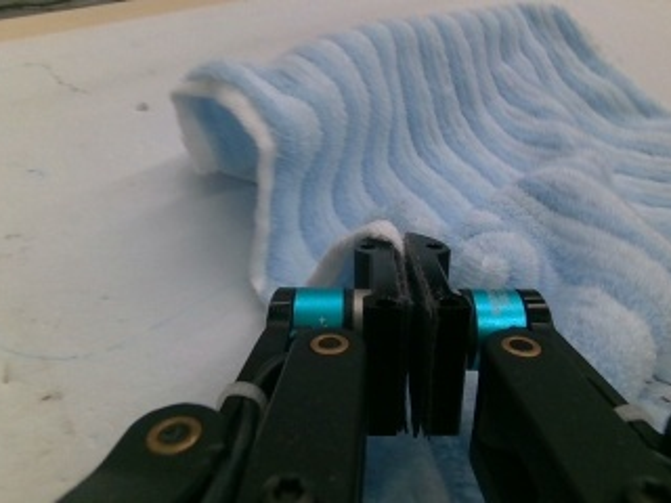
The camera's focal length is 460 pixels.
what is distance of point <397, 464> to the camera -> 11.2 centimetres.
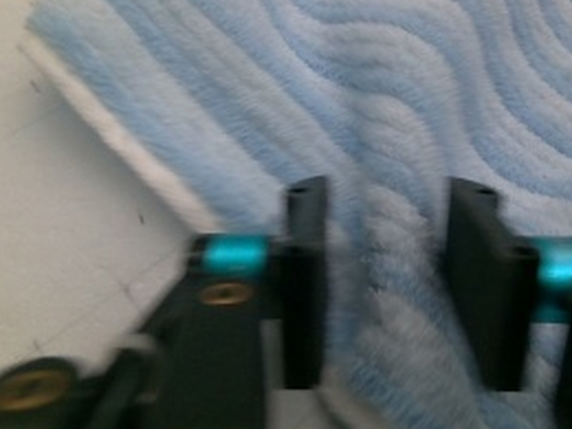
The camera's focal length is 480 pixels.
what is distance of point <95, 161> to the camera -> 12.3 centimetres.
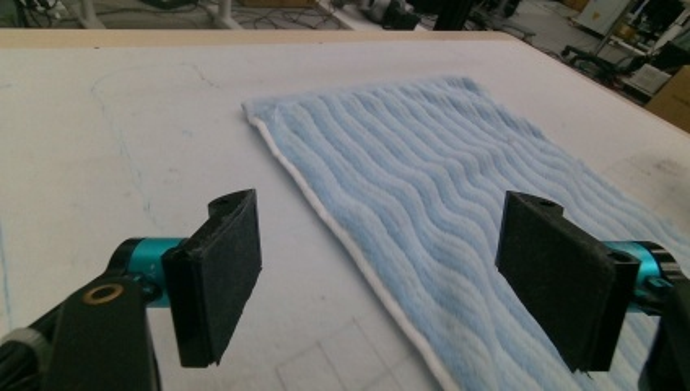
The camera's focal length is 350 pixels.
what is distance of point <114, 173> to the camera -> 18.0 centimetres.
